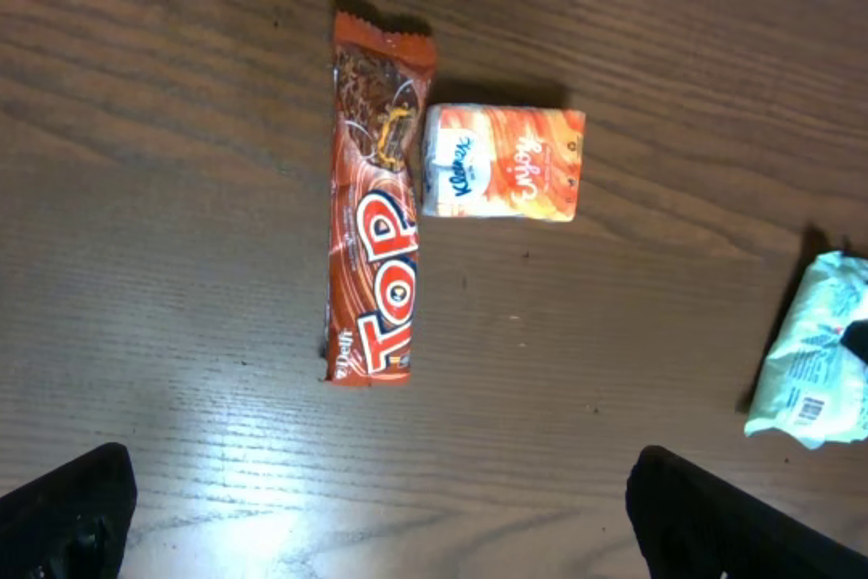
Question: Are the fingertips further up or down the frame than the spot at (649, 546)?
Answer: Up

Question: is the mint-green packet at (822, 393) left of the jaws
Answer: No

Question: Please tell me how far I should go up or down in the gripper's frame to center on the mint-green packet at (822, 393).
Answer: 0.130 m down

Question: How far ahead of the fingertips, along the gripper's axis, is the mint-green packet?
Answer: 0.196 m

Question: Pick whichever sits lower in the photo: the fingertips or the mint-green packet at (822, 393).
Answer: The fingertips

